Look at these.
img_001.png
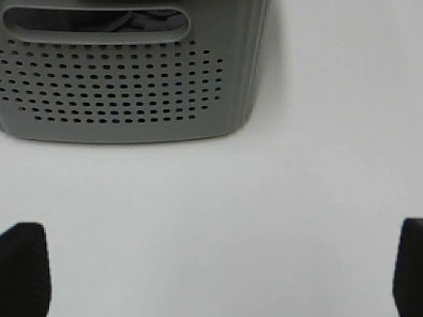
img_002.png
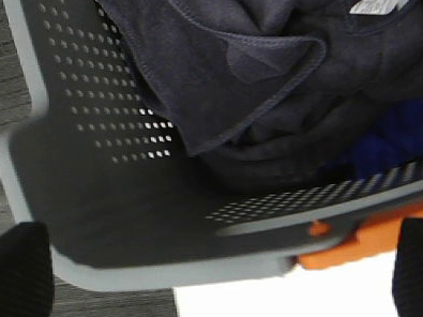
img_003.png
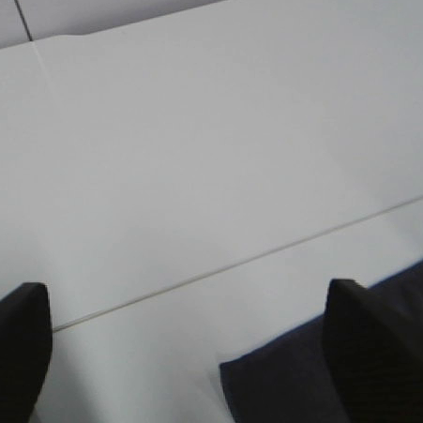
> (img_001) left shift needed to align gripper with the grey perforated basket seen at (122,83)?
Yes.
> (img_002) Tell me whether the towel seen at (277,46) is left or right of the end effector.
Right.
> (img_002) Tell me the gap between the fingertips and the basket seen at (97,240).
14.6 cm.
